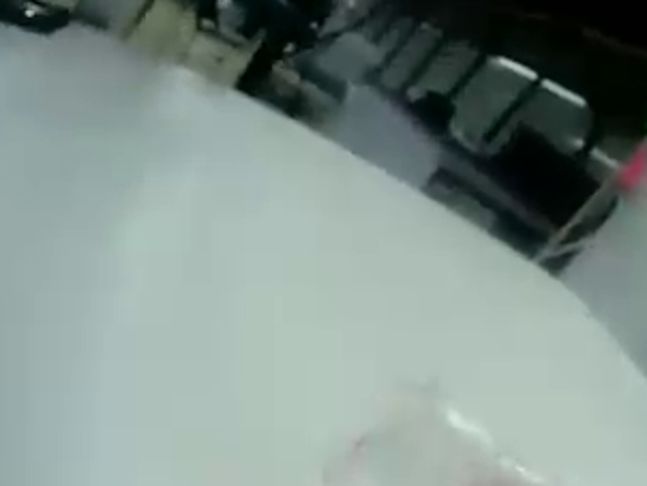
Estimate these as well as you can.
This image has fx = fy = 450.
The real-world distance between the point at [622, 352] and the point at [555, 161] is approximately 2245 mm.
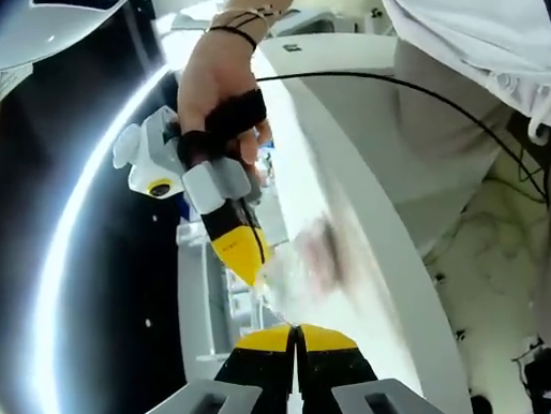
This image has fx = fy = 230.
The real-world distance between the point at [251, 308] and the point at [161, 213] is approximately 2347 mm.
